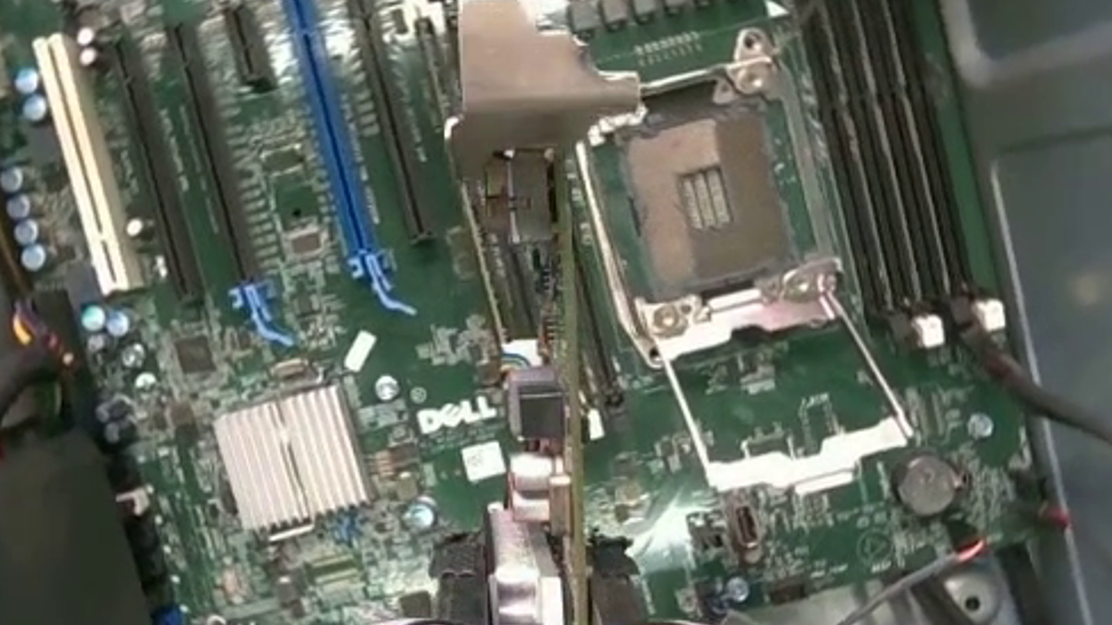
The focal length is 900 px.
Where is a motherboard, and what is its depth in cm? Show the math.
Pixel: (671, 78)
Edges: (79, 315), (957, 104)
Size in the image = √((957 - 79)² + (315 - 104)²) = 903 px
Actual size ≈ 30.4 cm
Distance = focal length × actual size / size in the image = 900 × 30.4 / 903 = 30.3 cm
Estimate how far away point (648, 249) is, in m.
0.301
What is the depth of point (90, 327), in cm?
30.0
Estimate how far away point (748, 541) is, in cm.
29.7
